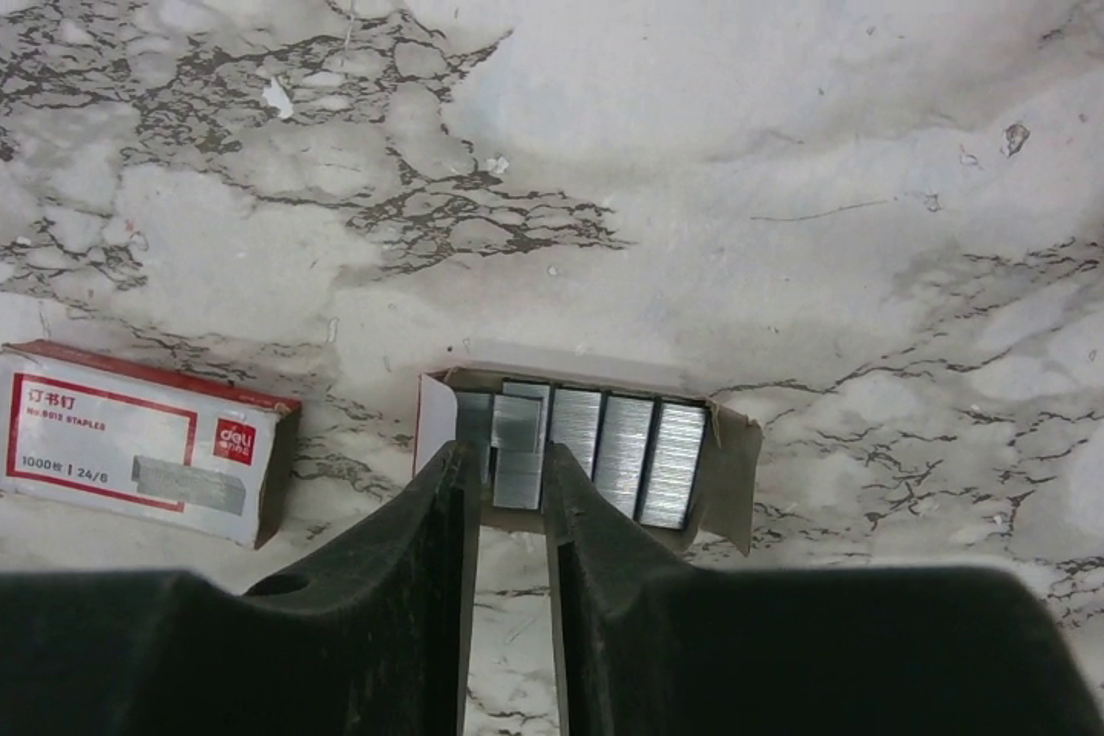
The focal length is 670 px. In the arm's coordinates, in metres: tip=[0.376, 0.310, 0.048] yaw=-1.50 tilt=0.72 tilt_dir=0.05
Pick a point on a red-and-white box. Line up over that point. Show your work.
Red-and-white box: at (115, 436)
Where the gripper would land: (511, 433)
Gap right in the image ≈ -0.095 m
Gap up in the image ≈ 0.003 m
Image right, in the arm's axes = (cos(yaw), sin(yaw)) = (cos(-1.50), sin(-1.50)) = (0.071, -0.997)
Image up, in the arm's axes = (-sin(yaw), cos(yaw)) = (0.997, 0.071)
Move = gap right * image right + gap up * image up = -0.095 * (0.071, -0.997) + 0.003 * (0.997, 0.071) = (-0.004, 0.095) m
New position = tip + move = (0.376, 0.310) + (-0.004, 0.095) = (0.372, 0.405) m
Length of the move = sqrt((-0.004)^2 + 0.095^2) = 0.095 m
Lined up to begin with (within 0.02 m)? 0.095 >= 0.02, so no
